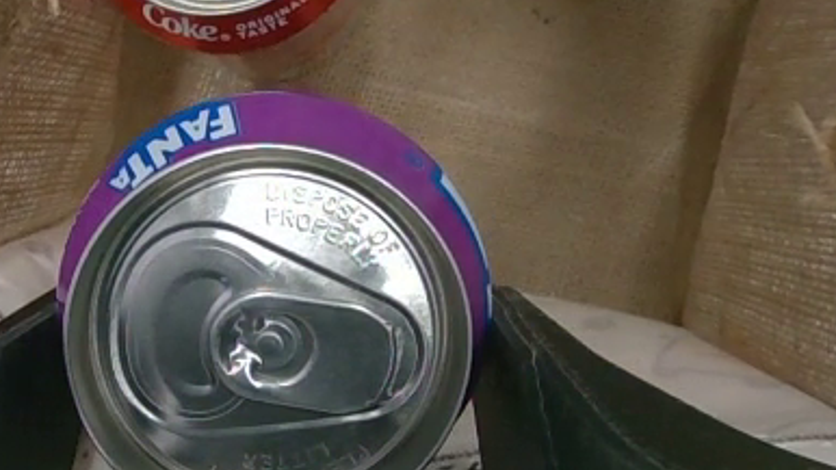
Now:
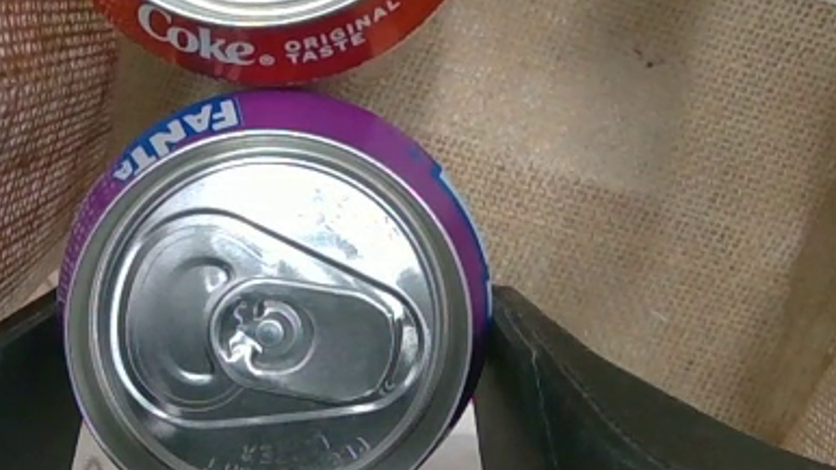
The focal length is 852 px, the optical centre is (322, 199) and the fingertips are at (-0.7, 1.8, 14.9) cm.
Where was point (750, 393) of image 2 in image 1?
[656, 276]
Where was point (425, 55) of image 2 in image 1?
[371, 29]
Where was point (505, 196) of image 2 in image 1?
[444, 132]
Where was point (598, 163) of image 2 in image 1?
[514, 100]
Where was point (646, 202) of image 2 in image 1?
[554, 128]
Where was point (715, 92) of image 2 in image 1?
[598, 38]
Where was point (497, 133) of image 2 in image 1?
[432, 83]
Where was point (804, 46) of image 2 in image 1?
out of view
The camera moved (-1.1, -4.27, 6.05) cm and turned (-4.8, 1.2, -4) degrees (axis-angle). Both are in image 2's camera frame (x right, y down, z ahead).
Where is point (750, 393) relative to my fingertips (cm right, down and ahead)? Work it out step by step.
Same point in image 1: (656, 276)
Lens distortion: small
Without the rotation = (656, 276) rotated by (4.8, -1.2, 4) degrees = (630, 226)
Parallax in y = 226 - 393 = -167 px
Pixels from centre = 226 - 199 = 27 px
Depth = (focal length * move down - pixels from centre * move ahead) / parallax = (852 * (-4.27) - 27 * 6.05) / (-167) = (-3638.04 - 163.35) / (-167) = -3801.39 / (-167) = 22.8 cm
Right of the camera = (x - centre x) * depth / focal length = (750 - 322) * 22.8 / 852 = 11.5 cm
Down from the camera = (y - centre y) * depth / focal length = (393 - 199) * 22.8 / 852 = 5.2 cm
From the fingertips = (right, down, depth) - fingertips = (11.5, 5.2, 22.8) - (-0.7, 1.8, 14.9) = (12.2, 3.4, 7.9) cm
Is that point where the fingertips would close? no
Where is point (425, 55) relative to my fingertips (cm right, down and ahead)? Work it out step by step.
Same point in image 1: (371, 29)
Lens distortion: small
Without the rotation = (371, 29) rotated by (4.8, -1.2, 4) degrees = (368, -43)
Parallax in y = -43 - 55 = -98 px
Pixels from centre = -43 - 199 = -242 px
Depth = (focal length * move down - pixels from centre * move ahead) / parallax = (852 * (-4.27) - (-242) * 6.05) / (-98) = (-3638.04 - (-1464.1)) / (-98) = -2173.94 / (-98) = 22.2 cm
Right of the camera = (x - centre x) * depth / focal length = (425 - 322) * 22.2 / 852 = 2.7 cm
Down from the camera = (y - centre y) * depth / focal length = (55 - 199) * 22.2 / 852 = -3.8 cm
From the fingertips = (right, down, depth) - fingertips = (2.7, -3.8, 22.2) - (-0.7, 1.8, 14.9) = (3.4, -5.6, 7.3) cm
Is that point where the fingertips would close? no
